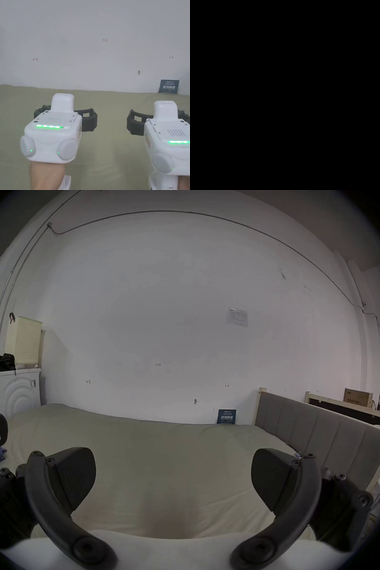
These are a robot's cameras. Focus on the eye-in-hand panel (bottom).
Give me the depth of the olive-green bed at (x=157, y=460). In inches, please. 22.9 in.
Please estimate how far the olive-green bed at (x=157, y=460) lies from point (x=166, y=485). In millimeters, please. 169 mm.
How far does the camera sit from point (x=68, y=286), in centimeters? 88.5 cm.
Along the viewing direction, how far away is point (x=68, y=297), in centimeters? 90.7 cm.
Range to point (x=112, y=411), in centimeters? 108.0 cm.
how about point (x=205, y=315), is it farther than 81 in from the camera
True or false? False.
